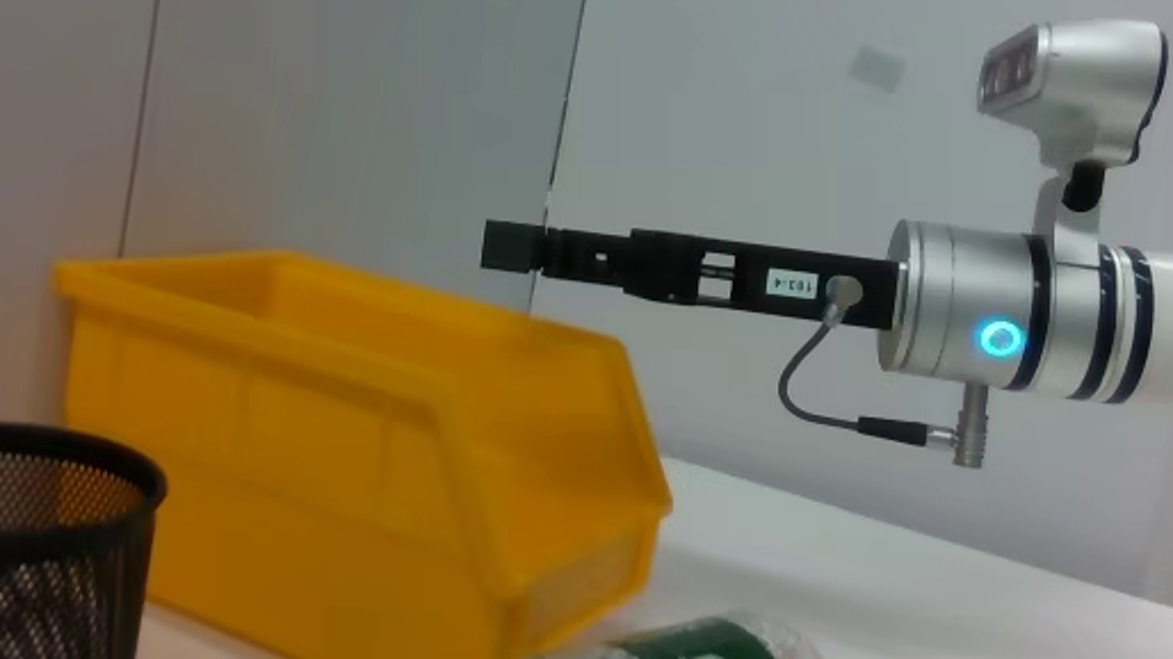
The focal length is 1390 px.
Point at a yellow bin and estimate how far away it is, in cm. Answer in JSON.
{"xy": [421, 486], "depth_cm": 46.5}
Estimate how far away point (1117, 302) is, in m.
0.502
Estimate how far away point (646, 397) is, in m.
0.908
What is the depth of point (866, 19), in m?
0.840
